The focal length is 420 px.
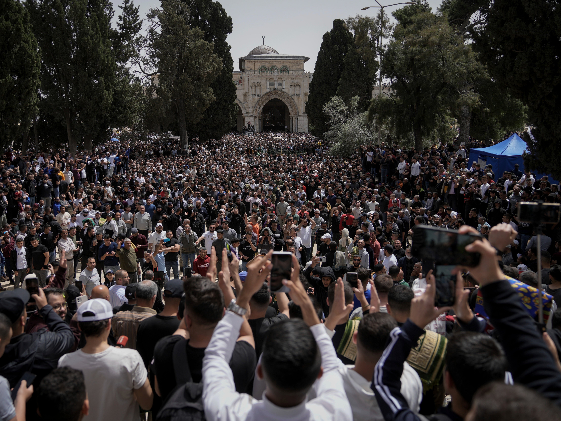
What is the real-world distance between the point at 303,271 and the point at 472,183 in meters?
7.19

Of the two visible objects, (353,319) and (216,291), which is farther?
(353,319)

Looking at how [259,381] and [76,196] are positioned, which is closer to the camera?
[259,381]

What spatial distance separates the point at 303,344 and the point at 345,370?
68cm

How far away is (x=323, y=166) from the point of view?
904 inches

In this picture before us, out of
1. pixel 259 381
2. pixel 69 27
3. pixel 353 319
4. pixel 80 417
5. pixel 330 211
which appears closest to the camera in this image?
pixel 80 417

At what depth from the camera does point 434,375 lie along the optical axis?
8.70 ft

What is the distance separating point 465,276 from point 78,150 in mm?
25384

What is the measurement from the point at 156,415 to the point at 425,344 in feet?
5.99

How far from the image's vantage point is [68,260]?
8.76m

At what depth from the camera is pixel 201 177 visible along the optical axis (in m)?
20.0

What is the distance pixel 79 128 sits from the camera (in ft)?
79.4

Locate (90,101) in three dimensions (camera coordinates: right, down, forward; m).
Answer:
(-10.75, -6.17, 23.89)

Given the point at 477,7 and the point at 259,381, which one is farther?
the point at 477,7

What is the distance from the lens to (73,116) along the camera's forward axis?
24.3m

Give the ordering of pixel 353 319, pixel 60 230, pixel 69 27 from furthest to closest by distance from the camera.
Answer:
pixel 69 27 → pixel 60 230 → pixel 353 319

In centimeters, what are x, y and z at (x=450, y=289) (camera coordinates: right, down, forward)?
(82, 38, 203)

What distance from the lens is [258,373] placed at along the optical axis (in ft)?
6.14

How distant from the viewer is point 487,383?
1653 mm

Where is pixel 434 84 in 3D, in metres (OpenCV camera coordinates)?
(7.30, -5.98, 20.06)

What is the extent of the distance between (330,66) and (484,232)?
35.9 metres

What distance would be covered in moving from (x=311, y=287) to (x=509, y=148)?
43.7 feet

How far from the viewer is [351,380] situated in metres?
2.24
